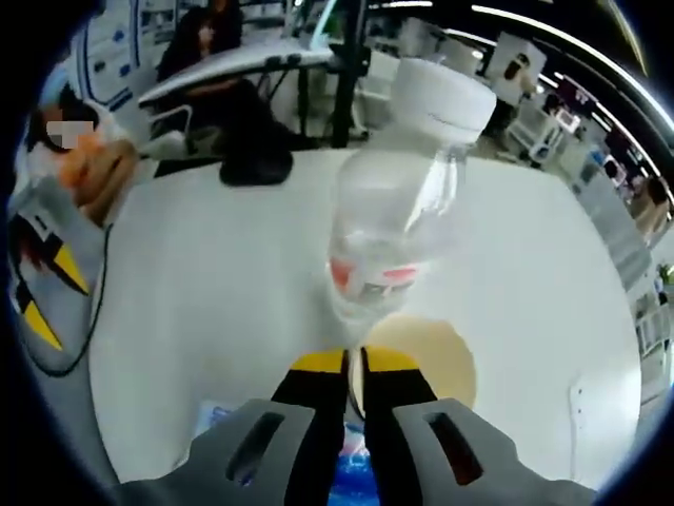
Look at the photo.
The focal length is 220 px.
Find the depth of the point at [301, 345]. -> Depth: 15.8 centimeters.
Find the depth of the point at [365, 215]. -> Depth: 7.8 centimeters.
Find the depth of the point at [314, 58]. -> Depth: 18.8 centimeters.
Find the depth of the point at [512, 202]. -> Depth: 31.0 centimeters.
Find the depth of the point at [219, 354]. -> Depth: 14.2 centimeters.
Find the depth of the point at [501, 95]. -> Depth: 169.1 centimeters.
